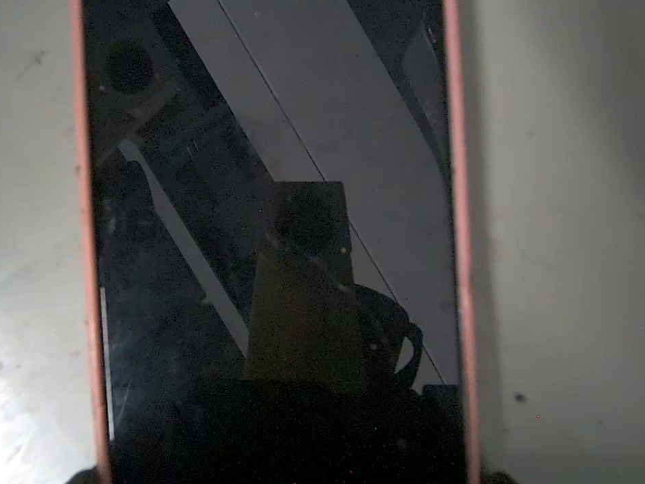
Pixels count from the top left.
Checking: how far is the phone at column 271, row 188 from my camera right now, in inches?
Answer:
3.6 in
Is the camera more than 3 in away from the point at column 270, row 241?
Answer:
Yes
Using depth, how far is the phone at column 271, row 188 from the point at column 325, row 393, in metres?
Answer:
0.039 m
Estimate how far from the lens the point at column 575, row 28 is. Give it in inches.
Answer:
4.0 in
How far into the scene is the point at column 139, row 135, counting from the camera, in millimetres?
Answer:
89 mm
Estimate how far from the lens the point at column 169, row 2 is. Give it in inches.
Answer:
3.5 in
